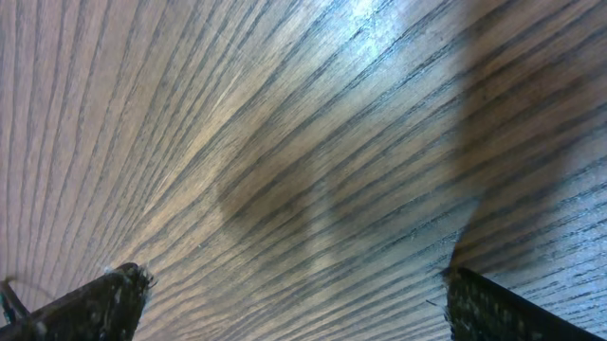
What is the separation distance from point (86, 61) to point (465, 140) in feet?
0.467

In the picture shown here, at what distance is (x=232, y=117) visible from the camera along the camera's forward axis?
108 millimetres

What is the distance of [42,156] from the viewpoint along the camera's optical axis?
0.166 metres

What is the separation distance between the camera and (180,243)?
0.150m

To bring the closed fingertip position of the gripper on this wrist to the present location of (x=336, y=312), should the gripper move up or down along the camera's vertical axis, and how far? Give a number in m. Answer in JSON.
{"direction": "down", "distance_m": 0.025}

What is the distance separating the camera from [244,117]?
0.106 meters

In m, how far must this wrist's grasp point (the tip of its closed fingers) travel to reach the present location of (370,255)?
0.029

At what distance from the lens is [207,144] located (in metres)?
0.117

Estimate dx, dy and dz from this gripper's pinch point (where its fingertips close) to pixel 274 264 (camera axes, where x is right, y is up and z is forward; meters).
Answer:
(-0.011, -0.006, 0.035)

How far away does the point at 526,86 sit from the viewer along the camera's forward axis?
73mm

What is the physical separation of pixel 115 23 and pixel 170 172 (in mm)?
60

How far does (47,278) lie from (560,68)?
31.8 centimetres

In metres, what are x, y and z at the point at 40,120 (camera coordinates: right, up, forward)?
(-0.131, 0.024, 0.153)

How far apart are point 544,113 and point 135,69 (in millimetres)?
131

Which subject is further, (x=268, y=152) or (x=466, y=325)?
(x=268, y=152)

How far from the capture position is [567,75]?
0.226 ft

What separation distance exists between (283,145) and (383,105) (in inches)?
1.41

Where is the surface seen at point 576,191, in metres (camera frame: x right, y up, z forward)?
(0.070, -0.006, 0.078)

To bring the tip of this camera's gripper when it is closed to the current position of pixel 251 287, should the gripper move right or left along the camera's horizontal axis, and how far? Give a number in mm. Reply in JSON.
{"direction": "left", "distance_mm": 22}

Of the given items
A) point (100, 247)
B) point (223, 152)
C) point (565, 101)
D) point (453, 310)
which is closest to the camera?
point (565, 101)

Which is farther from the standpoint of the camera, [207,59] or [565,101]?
[207,59]

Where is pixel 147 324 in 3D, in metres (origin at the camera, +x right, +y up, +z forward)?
(-0.100, -0.101, 0.199)

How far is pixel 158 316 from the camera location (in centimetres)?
18.8

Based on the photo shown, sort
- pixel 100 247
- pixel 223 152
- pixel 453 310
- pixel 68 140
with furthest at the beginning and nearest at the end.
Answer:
pixel 100 247 > pixel 68 140 > pixel 223 152 > pixel 453 310

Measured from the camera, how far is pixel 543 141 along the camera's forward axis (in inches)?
2.98

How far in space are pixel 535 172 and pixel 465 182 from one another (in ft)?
0.054

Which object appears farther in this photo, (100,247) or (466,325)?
(100,247)
